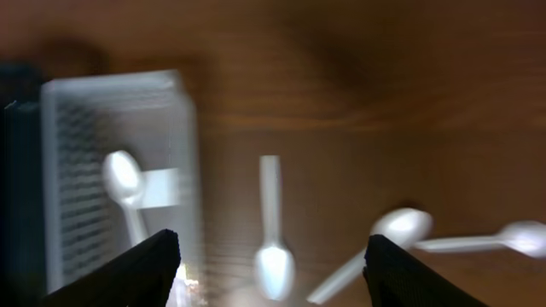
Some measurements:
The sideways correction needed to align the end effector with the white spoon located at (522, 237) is thirty centimetres right.
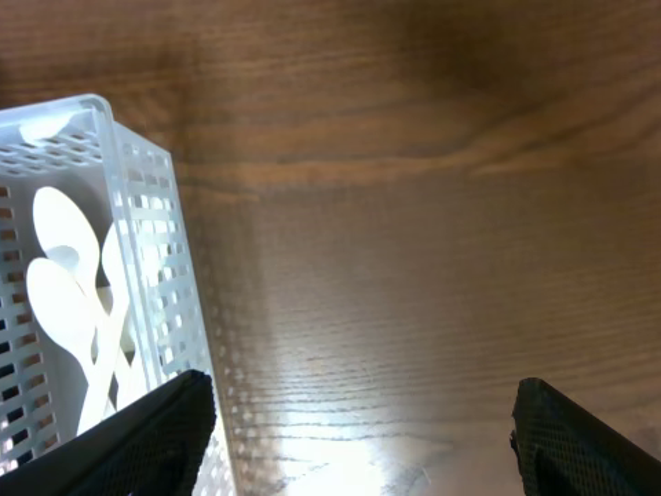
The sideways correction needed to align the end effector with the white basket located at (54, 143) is sixteen centimetres left.
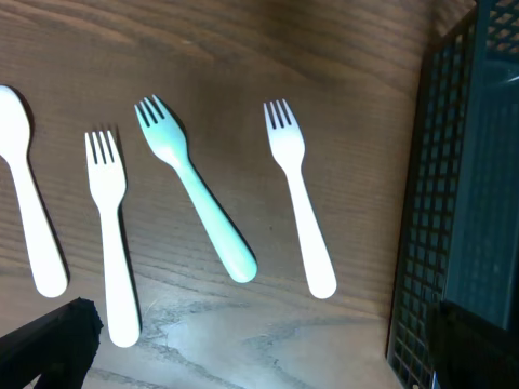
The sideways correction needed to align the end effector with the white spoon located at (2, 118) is nineteen centimetres left.
